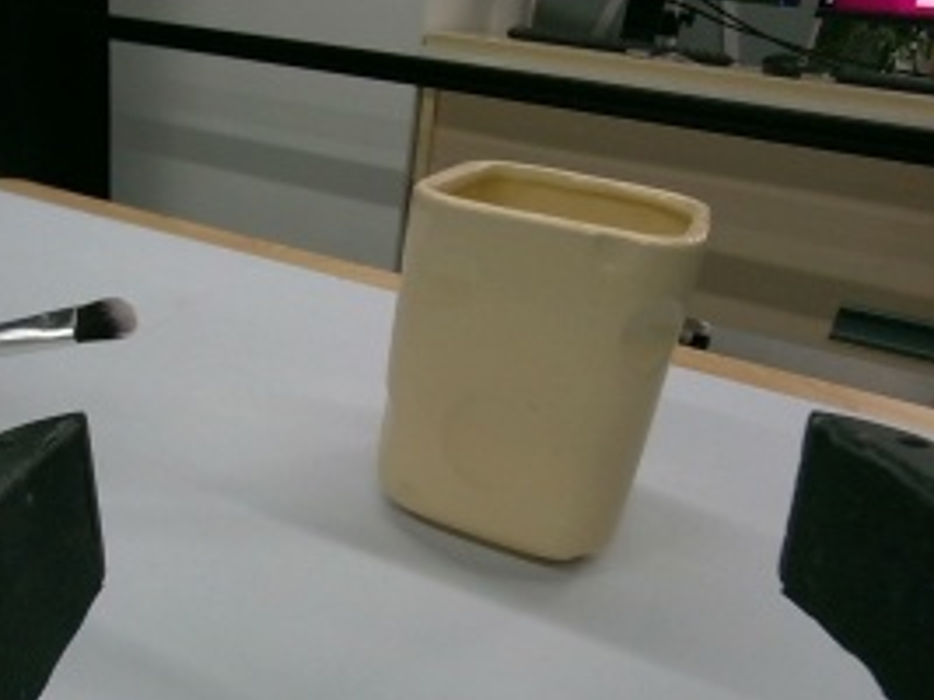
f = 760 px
[request] pick one, left or right: which side of the cup at (550, 253) is the makeup brush at (103, 320) on in the picture?
[A] right
[B] left
[reply] B
[request] With the gripper camera view in mind, would the cup at (550, 253) be narrower than 10 cm?
[A] No
[B] Yes
[reply] B
